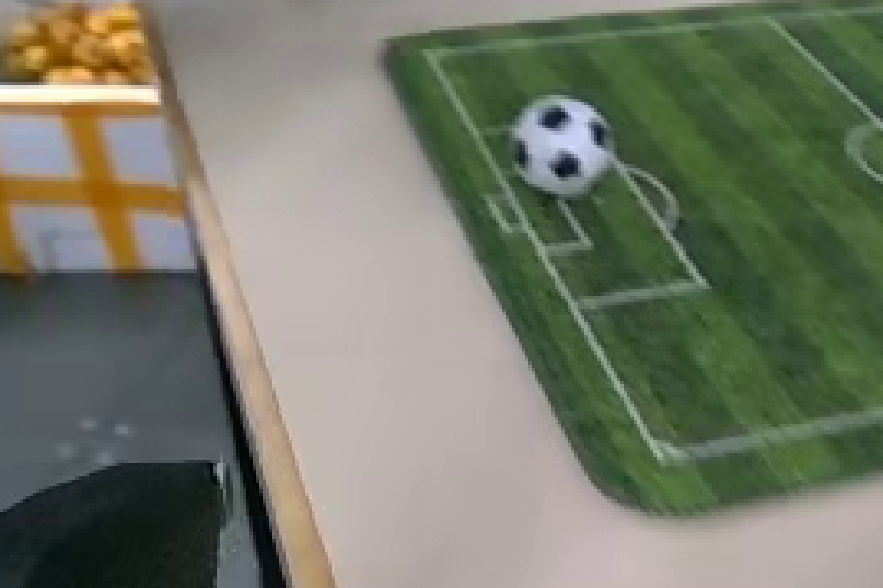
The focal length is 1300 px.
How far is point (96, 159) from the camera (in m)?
1.367
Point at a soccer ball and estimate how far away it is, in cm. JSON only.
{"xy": [562, 139], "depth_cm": 29.3}
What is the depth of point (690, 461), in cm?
23.3
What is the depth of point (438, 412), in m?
0.242
